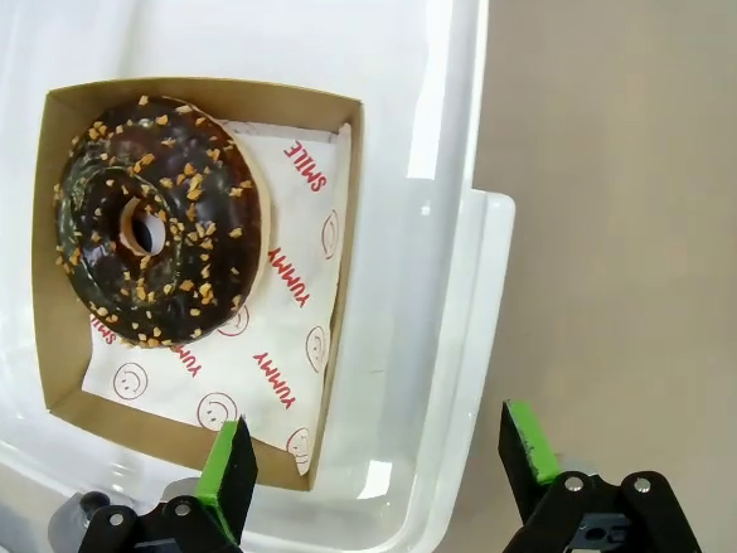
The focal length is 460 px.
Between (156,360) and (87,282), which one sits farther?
(156,360)

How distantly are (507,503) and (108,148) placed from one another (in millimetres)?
230

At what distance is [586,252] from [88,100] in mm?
206

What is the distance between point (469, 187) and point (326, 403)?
95 millimetres

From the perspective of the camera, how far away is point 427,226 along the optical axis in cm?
16.4

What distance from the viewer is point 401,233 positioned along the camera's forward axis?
0.168 m

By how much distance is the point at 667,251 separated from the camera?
170 millimetres

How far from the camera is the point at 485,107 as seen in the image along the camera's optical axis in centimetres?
16.5

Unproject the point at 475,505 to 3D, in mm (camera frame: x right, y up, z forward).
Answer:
(52, -111, 198)

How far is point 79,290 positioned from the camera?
0.153m

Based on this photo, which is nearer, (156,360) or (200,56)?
(200,56)

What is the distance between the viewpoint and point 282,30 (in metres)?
0.158

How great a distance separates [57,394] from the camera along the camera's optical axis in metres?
0.171

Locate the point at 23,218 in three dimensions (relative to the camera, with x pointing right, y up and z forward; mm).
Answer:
(-174, 30, 182)

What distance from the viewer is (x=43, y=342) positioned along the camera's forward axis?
0.531 ft

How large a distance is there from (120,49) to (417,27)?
0.420 feet

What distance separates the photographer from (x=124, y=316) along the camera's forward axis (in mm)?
151

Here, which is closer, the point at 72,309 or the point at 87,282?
the point at 87,282

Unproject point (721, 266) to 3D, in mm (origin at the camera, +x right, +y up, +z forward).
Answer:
(166, 5, 169)

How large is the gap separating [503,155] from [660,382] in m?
0.131

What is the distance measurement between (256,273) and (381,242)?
0.048 meters
